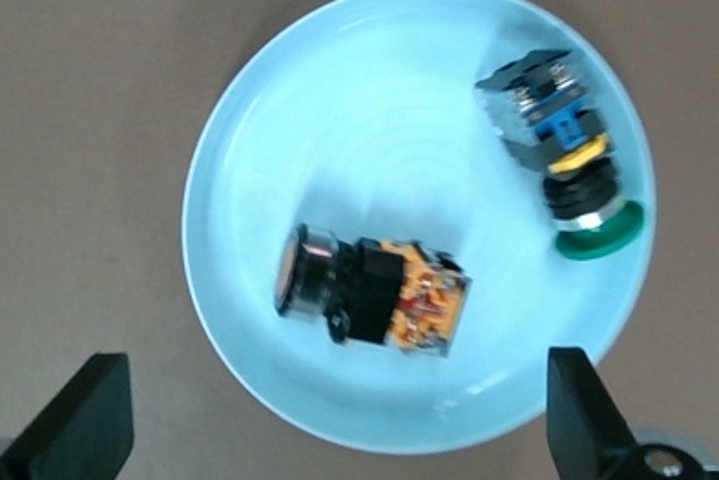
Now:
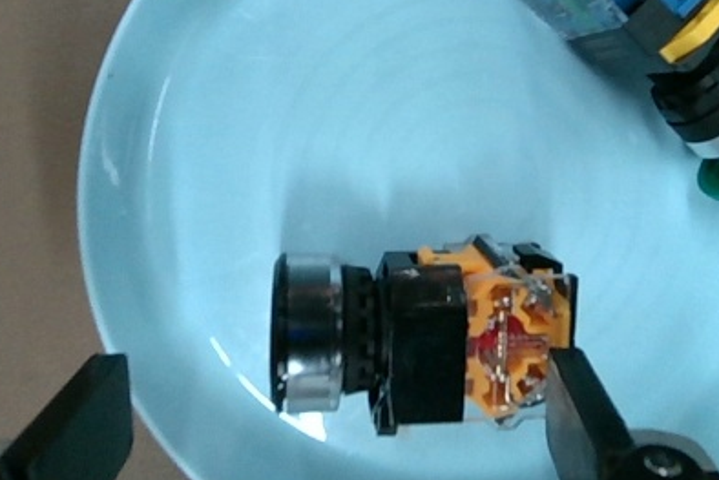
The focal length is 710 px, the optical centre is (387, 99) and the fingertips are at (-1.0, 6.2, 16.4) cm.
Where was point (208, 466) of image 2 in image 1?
[220, 336]
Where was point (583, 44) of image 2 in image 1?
[510, 144]
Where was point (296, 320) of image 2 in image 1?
[306, 265]
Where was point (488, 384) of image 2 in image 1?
[405, 328]
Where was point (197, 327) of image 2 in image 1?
[232, 254]
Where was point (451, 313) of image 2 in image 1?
[393, 282]
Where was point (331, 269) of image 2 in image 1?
[332, 240]
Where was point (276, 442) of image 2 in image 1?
[261, 333]
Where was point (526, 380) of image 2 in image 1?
[426, 332]
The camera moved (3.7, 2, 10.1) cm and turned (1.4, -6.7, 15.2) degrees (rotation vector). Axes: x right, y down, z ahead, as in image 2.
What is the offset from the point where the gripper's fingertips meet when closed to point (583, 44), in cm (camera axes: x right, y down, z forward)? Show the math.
Same point in image 1: (510, 144)
Lens distortion: small
Without the rotation = (510, 144) rotated by (-1.4, 6.7, -15.2) degrees = (607, 117)
Shift in y = 117 − 44 = 73 px
Pixels from centre = 117 − 99 = 18 px
Depth = (focal length × move down − pixels from centre × move ahead) / shift = (710 × 2 − 18 × 10.1) / 73 = (1420 − 181.8) / 73 = 1238.2 / 73 = 17.0 cm
Right of the camera = (x − centre x) × depth / focal length = (583 − 387) × 17.0 / 710 = 4.7 cm
Down from the camera = (y − centre y) × depth / focal length = (44 − 99) × 17.0 / 710 = -1.3 cm
Offset = (right, down, depth) − fingertips = (4.7, -1.3, 17.0) − (-1.0, 6.2, 16.4) = (5.7, -7.5, 0.6) cm
Between the fingers? no
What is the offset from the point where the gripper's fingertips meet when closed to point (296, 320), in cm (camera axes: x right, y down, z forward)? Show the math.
Same point in image 1: (306, 265)
Lens distortion: small
Without the rotation = (306, 265) rotated by (-1.4, 6.7, -15.2) degrees = (437, 287)
Shift in x = 437 − 296 = 141 px
Pixels from centre = 437 − 387 = 50 px
Depth = (focal length × move right − pixels from centre × move ahead) / shift = (710 × 3.7 − 50 × 10.1) / 141 = (2627 − 505) / 141 = 2122 / 141 = 15.0 cm
Right of the camera = (x − centre x) × depth / focal length = (296 − 387) × 15.0 / 710 = -1.9 cm
Down from the camera = (y − centre y) × depth / focal length = (320 − 99) × 15.0 / 710 = 4.7 cm
Offset = (right, down, depth) − fingertips = (-1.9, 4.7, 15.0) − (-1.0, 6.2, 16.4) = (-0.9, -1.5, -1.4) cm
Between the fingers? maybe
